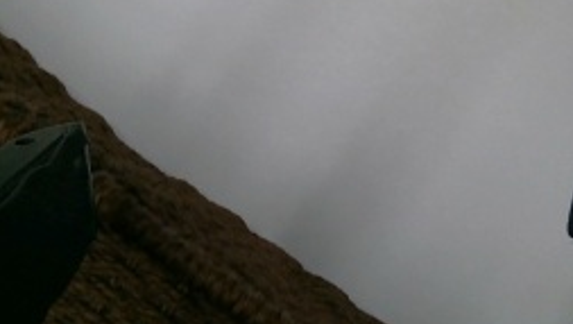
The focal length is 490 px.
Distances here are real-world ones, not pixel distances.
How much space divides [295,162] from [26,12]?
0.15 m

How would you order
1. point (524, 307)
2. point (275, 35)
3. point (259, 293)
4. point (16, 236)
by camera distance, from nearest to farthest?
point (16, 236) → point (259, 293) → point (524, 307) → point (275, 35)

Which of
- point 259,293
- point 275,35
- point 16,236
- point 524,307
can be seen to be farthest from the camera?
point 275,35

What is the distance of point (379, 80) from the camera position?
8.72 inches

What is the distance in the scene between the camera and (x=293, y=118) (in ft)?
0.73

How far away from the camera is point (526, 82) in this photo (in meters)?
0.22

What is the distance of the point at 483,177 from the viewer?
212 mm

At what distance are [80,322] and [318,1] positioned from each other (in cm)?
17.8

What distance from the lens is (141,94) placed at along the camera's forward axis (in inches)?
8.98

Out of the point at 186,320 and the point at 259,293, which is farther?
the point at 186,320

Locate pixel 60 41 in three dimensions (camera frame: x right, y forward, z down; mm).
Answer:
(-109, 235, -58)

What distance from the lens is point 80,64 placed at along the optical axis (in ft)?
0.76

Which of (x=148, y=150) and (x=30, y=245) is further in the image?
(x=148, y=150)

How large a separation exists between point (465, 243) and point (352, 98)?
79 mm

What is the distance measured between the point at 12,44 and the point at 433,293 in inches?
8.69

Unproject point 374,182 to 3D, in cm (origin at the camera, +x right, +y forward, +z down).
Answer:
(3.9, 21.5, 0.9)

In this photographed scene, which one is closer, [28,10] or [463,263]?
[463,263]

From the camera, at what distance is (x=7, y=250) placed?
70mm

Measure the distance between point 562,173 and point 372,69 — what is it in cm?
9.4

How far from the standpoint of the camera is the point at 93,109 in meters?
0.23

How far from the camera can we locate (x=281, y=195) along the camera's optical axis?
21.6cm

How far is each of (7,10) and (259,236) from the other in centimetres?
16.7

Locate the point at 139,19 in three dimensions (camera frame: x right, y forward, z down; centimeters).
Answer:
(-7.1, 23.4, -6.9)
